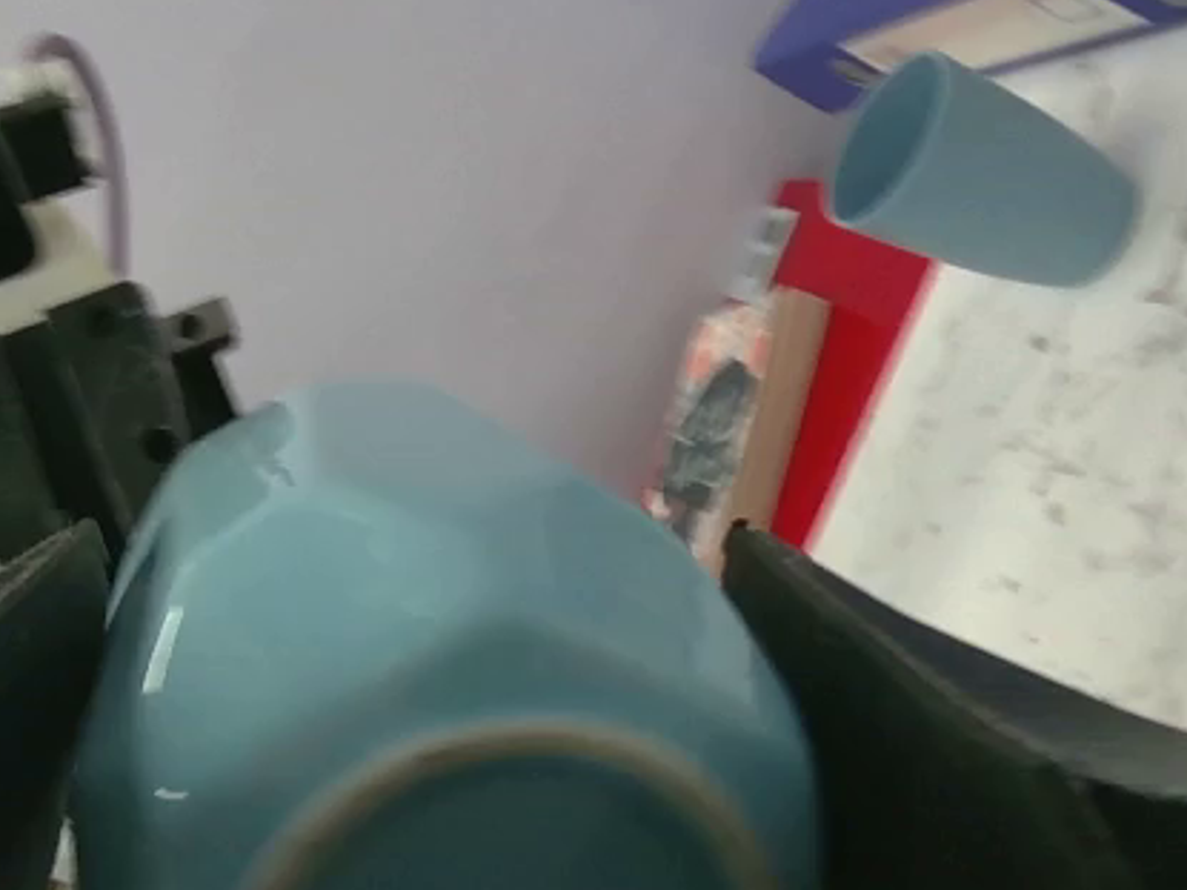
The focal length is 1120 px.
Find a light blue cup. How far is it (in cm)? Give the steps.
Position in the image: (959, 173)
Edges: (856, 121), (1120, 253)
Size in the image = √((1120 − 856)² + (253 − 121)²) = 295 px
Physical size ≈ 11.9 cm
Distance from the camera = focal length × physical size ÷ size in the image = 1120 × 11.9 ÷ 295 = 45.2 cm
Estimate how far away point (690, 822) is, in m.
0.09
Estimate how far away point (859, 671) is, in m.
0.10
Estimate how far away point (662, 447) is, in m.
0.85
